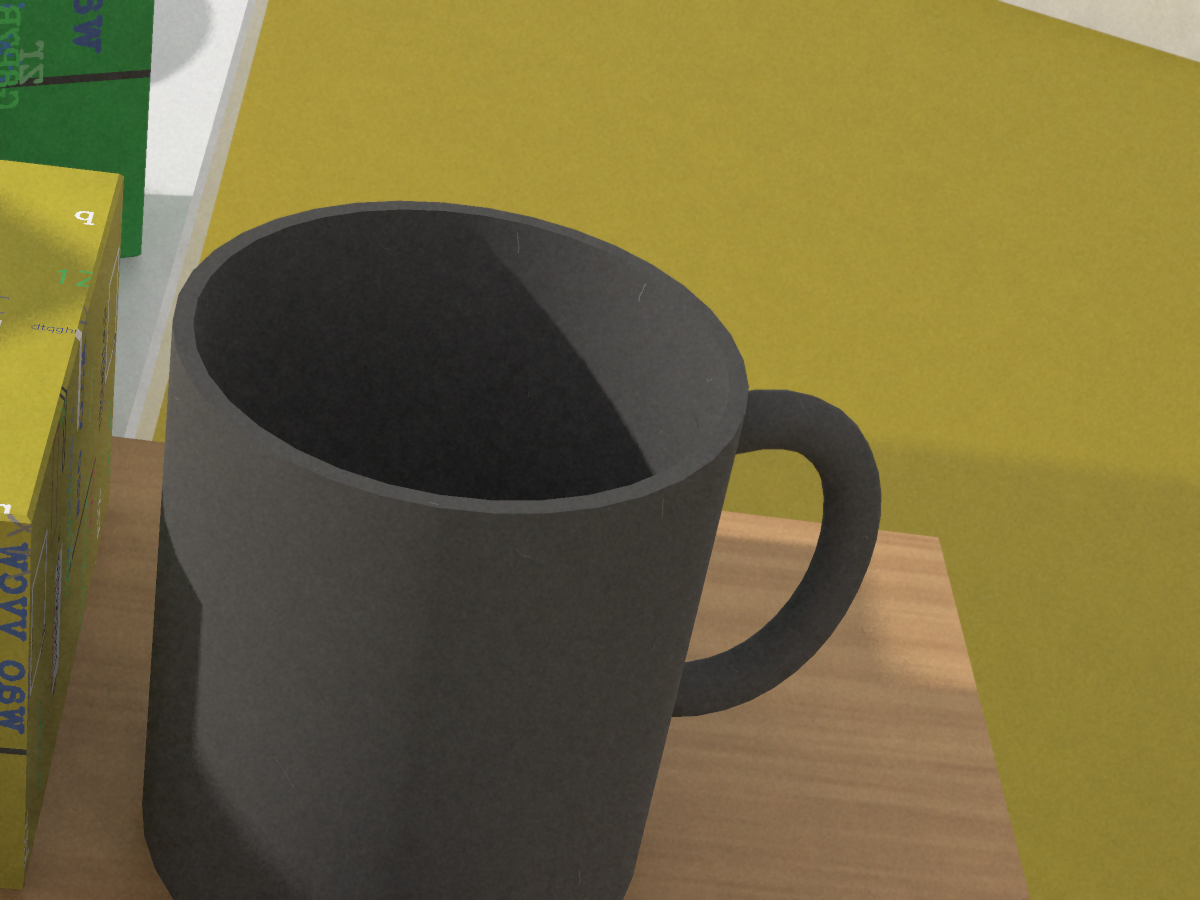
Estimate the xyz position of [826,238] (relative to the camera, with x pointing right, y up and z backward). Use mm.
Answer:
(247, 230, -2337)

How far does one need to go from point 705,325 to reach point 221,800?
0.107 meters

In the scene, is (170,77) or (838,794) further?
(170,77)

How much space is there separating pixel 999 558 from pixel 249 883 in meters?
1.601

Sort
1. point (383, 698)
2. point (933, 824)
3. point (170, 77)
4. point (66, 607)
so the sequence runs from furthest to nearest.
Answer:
point (170, 77)
point (933, 824)
point (66, 607)
point (383, 698)

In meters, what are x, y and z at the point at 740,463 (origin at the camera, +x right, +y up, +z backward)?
(0.127, -0.012, -1.944)

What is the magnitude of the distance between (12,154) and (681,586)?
0.244 m

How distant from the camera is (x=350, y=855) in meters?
0.328

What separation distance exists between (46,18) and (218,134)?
0.376ft

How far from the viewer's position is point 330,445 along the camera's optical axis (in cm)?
38.1

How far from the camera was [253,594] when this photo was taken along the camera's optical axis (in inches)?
12.19

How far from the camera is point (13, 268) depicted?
1.197 feet

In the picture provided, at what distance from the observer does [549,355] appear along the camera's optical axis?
0.373 metres

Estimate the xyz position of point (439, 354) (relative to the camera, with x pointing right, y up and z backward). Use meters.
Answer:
(-0.028, 0.017, -0.376)

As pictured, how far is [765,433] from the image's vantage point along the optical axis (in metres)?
0.350

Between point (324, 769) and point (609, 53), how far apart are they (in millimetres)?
2392

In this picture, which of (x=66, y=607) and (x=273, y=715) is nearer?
(x=273, y=715)

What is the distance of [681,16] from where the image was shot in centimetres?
278.6

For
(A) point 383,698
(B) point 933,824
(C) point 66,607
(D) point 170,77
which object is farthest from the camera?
(D) point 170,77

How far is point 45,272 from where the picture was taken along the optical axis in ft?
1.199

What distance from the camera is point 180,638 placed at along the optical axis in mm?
330

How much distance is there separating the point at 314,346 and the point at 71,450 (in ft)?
0.144
